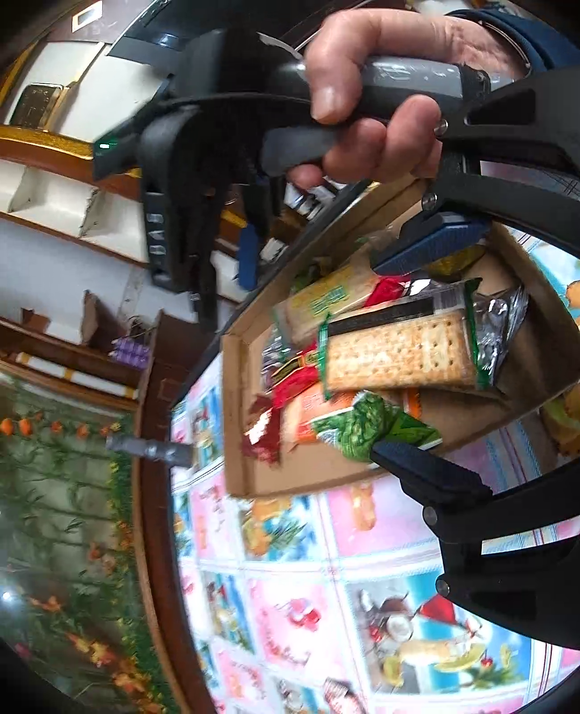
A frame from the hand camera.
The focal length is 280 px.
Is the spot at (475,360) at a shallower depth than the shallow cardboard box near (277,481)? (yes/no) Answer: Yes
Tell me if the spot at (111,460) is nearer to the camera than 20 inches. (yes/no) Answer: No
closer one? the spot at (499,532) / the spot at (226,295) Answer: The spot at (499,532)
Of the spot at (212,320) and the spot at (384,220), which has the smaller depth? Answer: The spot at (212,320)
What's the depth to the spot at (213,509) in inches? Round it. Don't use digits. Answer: Thirteen inches
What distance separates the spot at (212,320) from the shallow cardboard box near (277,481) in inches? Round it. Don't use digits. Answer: Six inches
